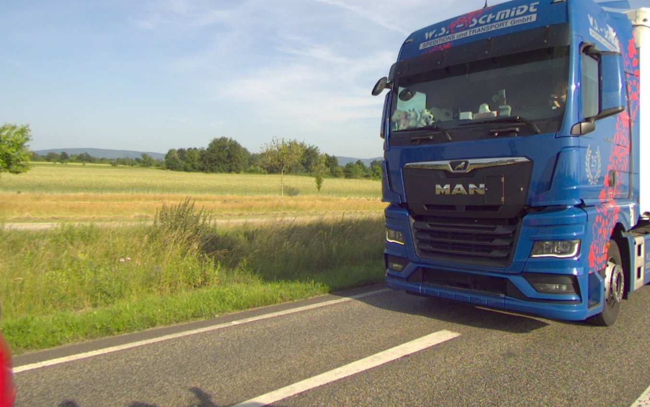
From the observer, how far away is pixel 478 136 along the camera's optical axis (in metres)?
5.40

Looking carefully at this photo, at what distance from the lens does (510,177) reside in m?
5.11

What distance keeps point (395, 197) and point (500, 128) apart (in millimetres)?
1551

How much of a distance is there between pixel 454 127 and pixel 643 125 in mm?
3163

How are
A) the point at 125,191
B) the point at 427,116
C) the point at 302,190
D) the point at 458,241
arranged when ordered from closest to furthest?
the point at 458,241 → the point at 427,116 → the point at 125,191 → the point at 302,190

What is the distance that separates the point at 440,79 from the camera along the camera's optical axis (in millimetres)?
7174

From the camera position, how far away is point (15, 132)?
912 inches

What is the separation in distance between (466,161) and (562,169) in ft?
3.25

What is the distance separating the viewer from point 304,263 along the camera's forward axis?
954 centimetres

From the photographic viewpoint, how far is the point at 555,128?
4.87 metres

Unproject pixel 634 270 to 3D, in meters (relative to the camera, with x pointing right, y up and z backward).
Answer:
(3.85, -0.80, -6.16)

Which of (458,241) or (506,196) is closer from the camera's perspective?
(506,196)

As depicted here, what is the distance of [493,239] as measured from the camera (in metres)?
5.25

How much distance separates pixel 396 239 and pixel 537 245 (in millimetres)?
1770

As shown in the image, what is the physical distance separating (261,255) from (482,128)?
558cm

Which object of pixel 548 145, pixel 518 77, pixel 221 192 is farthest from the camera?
pixel 221 192

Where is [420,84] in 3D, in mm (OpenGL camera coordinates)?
(1362, 1622, -6765)

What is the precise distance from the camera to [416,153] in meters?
5.91

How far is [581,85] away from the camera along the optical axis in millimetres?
4820

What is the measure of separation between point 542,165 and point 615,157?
1.23 m

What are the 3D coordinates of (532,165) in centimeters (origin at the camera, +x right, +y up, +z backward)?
(213, 38, -497)

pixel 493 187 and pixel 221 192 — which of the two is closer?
pixel 493 187

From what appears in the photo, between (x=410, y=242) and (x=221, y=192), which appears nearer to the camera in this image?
(x=410, y=242)
